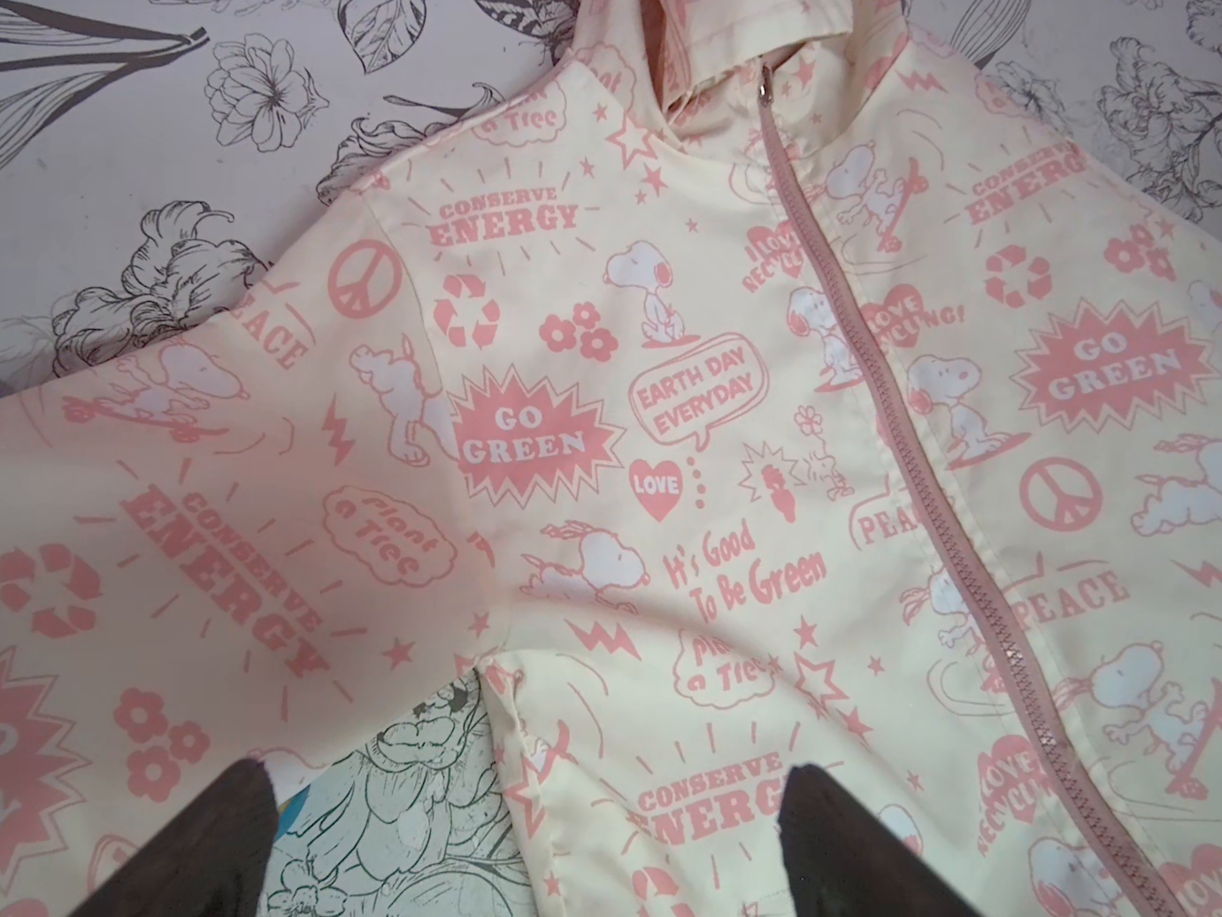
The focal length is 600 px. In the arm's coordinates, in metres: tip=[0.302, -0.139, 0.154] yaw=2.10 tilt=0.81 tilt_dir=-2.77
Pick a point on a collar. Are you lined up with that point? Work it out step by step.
Collar: pixel (692, 8)
Where the gripper would land if it went straight down: (474, 726)
Offset right in the picture ≈ 0.083 m
Offset up in the picture ≈ 0.277 m
Picture right, in the arm's axes = (cos(yaw), sin(yaw)) = (cos(2.10), sin(2.10)) = (-0.505, 0.863)
Picture up, in the arm's axes = (-sin(yaw), cos(yaw)) = (-0.863, -0.505)
Move = offset right × picture right + offset up × picture up = 0.083 × (-0.505, 0.863) + 0.277 × (-0.863, -0.505) = (-0.281, -0.068) m
Target = tip + move = (0.302, -0.139) + (-0.281, -0.068) = (0.021, -0.207) m
Distance to move = √((-0.281)² + (-0.068)²) = 0.289 m
Lined up (within 0.02 m)? 0.289 ≥ 0.02, so no
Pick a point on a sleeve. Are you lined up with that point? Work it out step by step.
Sleeve: pixel (131, 575)
Where the gripper would land if it went straight down: (474, 726)
Offset right in the picture ≈ -0.104 m
Offset up in the picture ≈ 0.044 m
Picture right, in the arm's axes = (cos(yaw), sin(yaw)) = (cos(2.10), sin(2.10)) = (-0.505, 0.863)
Picture up, in the arm's axes = (-sin(yaw), cos(yaw)) = (-0.863, -0.505)
Move = offset right × picture right + offset up × picture up = -0.104 × (-0.505, 0.863) + 0.044 × (-0.863, -0.505) = (0.015, -0.112) m
Target = tip + move = (0.302, -0.139) + (0.015, -0.112) = (0.317, -0.251) m
Distance to move = √(0.015² + (-0.112)²) = 0.113 m
Lined up (within 0.02 m)? 0.113 ≥ 0.02, so no
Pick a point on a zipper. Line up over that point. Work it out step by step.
Zipper: pixel (1110, 841)
Where the gripper would land if it went straight down: (474, 726)
Offset right in the picture ≈ 0.266 m
Offset up in the picture ≈ -0.046 m
Picture right, in the arm's axes = (cos(yaw), sin(yaw)) = (cos(2.10), sin(2.10)) = (-0.505, 0.863)
Picture up, in the arm's axes = (-sin(yaw), cos(yaw)) = (-0.863, -0.505)
Move = offset right × picture right + offset up × picture up = 0.266 × (-0.505, 0.863) + (-0.046) × (-0.863, -0.505) = (-0.095, 0.253) m
Target = tip + move = (0.302, -0.139) + (-0.095, 0.253) = (0.207, 0.114) m
Distance to move = √((-0.095)² + 0.253²) = 0.270 m
Lined up to begin with (within 0.02 m)? 0.270 ≥ 0.02, so no
